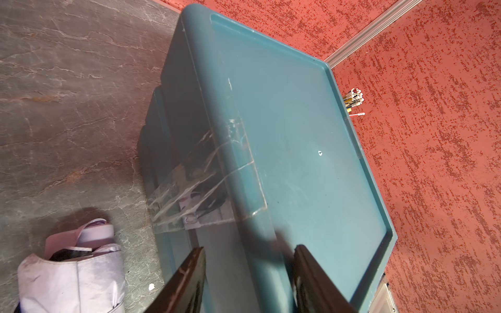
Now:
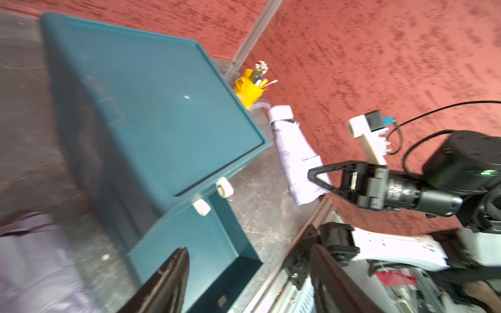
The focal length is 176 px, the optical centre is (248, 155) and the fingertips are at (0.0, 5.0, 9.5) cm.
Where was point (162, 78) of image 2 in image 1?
[300, 120]
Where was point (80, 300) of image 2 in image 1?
out of view
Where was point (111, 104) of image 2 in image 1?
[254, 172]
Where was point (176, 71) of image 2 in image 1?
[311, 110]
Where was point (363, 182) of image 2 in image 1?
out of view
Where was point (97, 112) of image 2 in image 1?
[234, 181]
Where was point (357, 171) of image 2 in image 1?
out of view
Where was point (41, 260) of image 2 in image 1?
[94, 297]
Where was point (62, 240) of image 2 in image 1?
[119, 268]
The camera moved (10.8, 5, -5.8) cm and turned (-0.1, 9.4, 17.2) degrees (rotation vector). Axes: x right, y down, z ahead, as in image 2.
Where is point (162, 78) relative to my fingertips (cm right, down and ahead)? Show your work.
Same point in image 1: (300, 120)
Lens distortion: small
Without the rotation = (300, 120) rotated by (0.1, -9.4, -17.2) degrees = (258, 111)
Disparity in x = 258 - 162 = 96 px
Pixels from centre = 258 - 248 = 10 px
Depth = (focal length × move right - pixels from centre × move ahead) / disparity = (176 × 10.8 - 10 × (-5.8)) / 96 = (1900.8 - (-58)) / 96 = 1958.8 / 96 = 20.4 cm
Right of the camera ≈ -9.9 cm
Down from the camera ≈ -8.4 cm
From the fingertips = (right, down, depth) - fingertips = (-9.9, -8.4, 20.4) - (0.0, 5.0, 9.5) = (-9.9, -13.4, 10.9) cm
Between the fingers? no
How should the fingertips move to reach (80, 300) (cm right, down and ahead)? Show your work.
Same point in image 1: out of view, so can't triangulate
Estimated depth ≈ 20.0 cm
Right of the camera ≈ -19.2 cm
Down from the camera ≈ 15.6 cm
From the fingertips = (right, down, depth) - fingertips = (-19.2, 15.6, 20.0) - (0.0, 5.0, 9.5) = (-19.2, 10.6, 10.5) cm
Between the fingers? no
